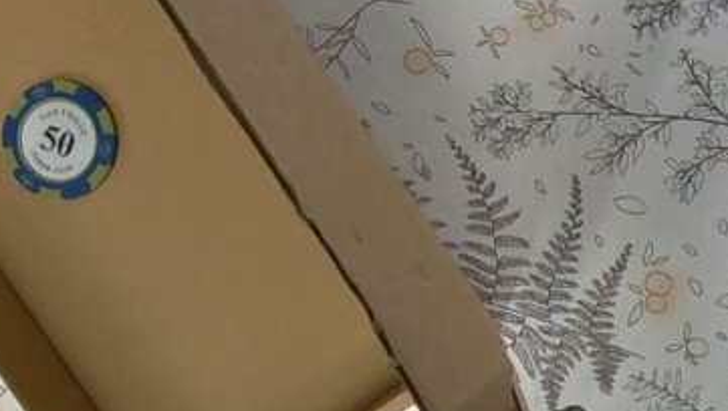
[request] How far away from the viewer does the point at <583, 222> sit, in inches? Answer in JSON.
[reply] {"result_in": 10.9}
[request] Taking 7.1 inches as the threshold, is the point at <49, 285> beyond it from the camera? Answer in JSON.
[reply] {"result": true}
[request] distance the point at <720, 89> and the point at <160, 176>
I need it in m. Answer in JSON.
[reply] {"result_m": 0.187}
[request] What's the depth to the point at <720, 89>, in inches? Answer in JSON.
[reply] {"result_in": 10.6}
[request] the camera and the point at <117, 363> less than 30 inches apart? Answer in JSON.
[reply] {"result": true}
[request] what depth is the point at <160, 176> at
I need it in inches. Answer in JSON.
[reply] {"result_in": 12.3}
